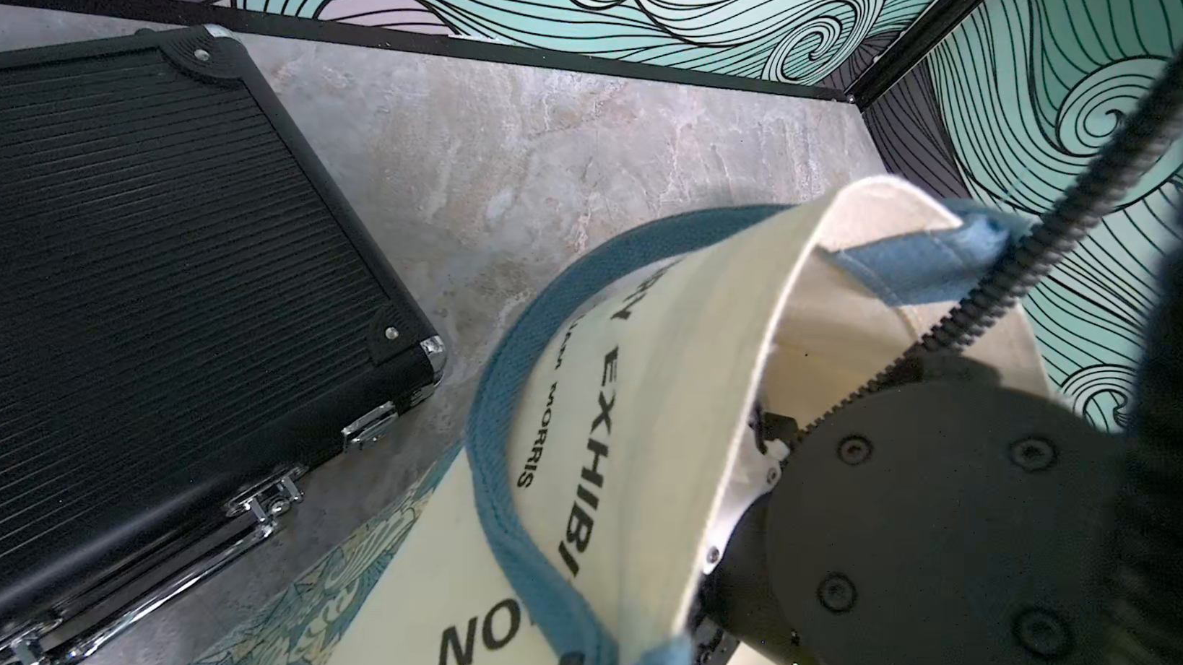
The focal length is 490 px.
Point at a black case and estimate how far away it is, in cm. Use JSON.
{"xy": [177, 329], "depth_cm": 20.8}
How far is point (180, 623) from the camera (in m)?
0.23
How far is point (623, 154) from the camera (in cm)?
45.1
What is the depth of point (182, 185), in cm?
22.4
